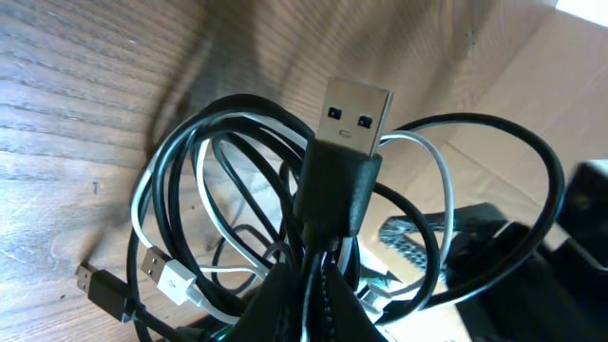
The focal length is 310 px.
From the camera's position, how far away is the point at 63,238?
135 mm

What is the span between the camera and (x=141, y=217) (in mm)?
153

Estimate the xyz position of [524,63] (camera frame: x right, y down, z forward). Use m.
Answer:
(0.562, -0.278, 0.784)

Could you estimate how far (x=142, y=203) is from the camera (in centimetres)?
14.9

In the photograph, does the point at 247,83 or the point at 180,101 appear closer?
the point at 180,101

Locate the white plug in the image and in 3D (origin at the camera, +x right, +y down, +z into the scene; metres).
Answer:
(169,278), at (-0.064, 0.050, 0.144)

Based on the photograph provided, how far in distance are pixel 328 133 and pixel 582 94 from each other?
921mm

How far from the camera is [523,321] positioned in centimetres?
17.1

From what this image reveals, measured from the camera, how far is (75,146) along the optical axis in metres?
0.11

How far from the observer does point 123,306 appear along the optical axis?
0.14 metres

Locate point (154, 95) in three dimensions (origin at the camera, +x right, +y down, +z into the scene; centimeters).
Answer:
(-6.1, -3.1, 12.4)

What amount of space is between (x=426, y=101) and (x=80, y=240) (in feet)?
1.41

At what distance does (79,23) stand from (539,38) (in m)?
0.98

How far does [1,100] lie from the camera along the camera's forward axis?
0.09m

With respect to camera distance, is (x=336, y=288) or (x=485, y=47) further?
(x=485, y=47)

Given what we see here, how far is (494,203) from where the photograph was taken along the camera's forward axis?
32.24 inches

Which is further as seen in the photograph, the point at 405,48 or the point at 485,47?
the point at 485,47

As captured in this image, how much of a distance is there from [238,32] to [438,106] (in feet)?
1.55
